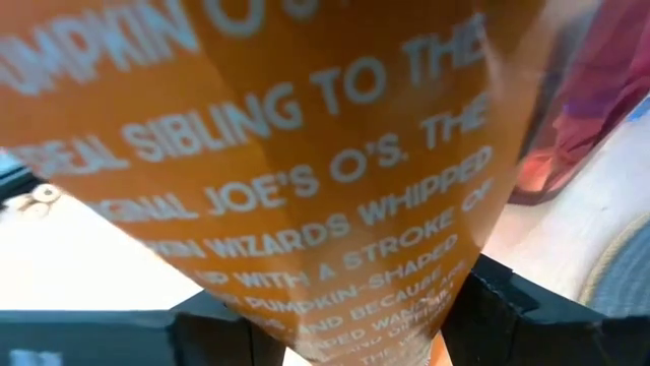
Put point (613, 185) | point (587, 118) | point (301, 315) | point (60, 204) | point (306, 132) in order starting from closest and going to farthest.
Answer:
1. point (306, 132)
2. point (301, 315)
3. point (587, 118)
4. point (613, 185)
5. point (60, 204)

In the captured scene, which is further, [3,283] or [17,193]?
[17,193]

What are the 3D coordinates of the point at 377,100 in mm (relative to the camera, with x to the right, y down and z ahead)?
(6, -10, 40)

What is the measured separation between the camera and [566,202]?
0.653ft

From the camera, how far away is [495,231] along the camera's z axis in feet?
0.640

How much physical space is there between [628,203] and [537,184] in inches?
2.17

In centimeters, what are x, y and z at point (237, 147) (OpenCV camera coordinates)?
(-1.1, -0.5, 4.1)

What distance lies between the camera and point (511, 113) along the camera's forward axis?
0.157 ft

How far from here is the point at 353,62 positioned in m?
0.037

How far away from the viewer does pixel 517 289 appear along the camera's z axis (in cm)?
6.6

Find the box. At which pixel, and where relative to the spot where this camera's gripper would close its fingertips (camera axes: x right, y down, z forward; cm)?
(304,183), offset (-1.3, -1.9, -6.5)

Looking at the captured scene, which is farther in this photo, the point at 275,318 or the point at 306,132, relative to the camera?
the point at 275,318

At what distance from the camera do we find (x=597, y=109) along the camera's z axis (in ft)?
0.544

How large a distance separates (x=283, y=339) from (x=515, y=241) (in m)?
0.166

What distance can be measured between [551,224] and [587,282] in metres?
0.036

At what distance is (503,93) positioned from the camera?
1.77 inches

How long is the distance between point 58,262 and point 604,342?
0.287 metres

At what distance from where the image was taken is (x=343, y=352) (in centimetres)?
7.8
